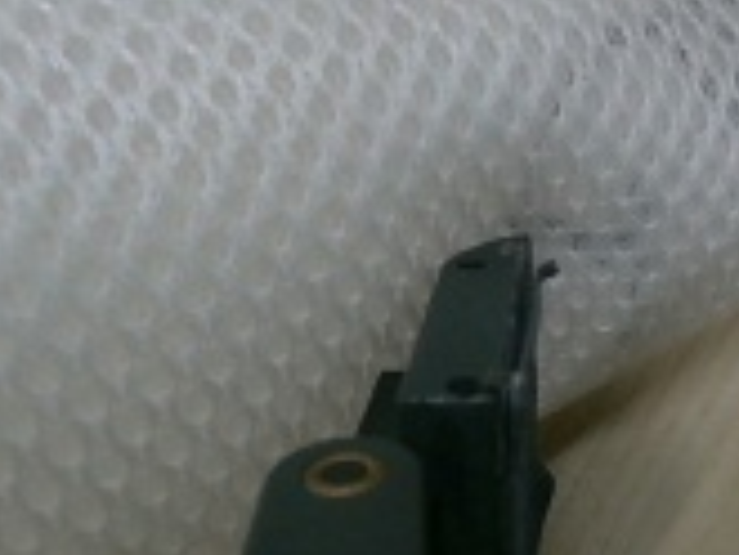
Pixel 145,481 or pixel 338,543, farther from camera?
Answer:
Pixel 145,481
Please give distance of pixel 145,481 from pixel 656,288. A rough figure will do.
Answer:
About 52mm
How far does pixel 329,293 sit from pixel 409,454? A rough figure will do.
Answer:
About 28mm
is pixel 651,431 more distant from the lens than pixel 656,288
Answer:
Yes
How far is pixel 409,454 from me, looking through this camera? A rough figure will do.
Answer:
About 70mm
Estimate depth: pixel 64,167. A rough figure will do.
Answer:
About 92mm
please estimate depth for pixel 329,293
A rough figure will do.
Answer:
About 95mm
